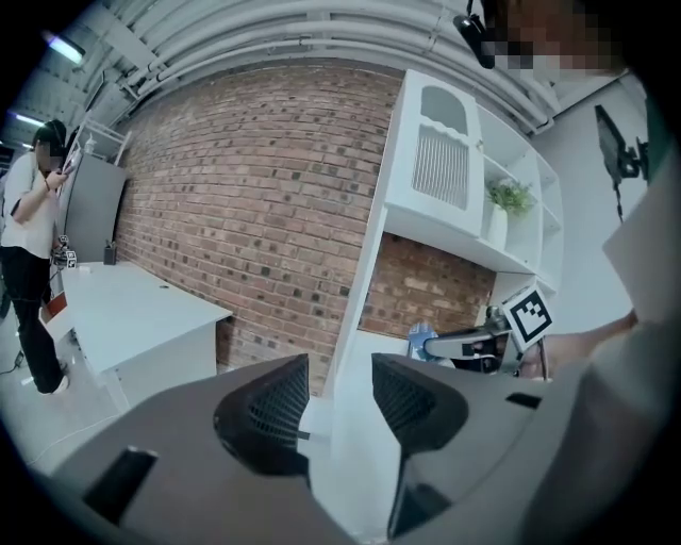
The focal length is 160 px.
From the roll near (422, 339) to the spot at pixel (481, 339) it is 0.096 m.
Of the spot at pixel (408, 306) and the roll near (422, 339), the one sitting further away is the spot at pixel (408, 306).
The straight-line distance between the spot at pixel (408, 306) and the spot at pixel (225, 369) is 1.103 m.
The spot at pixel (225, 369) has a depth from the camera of 0.760 m.
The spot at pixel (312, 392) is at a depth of 0.769 m.
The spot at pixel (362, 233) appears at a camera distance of 0.702 m.
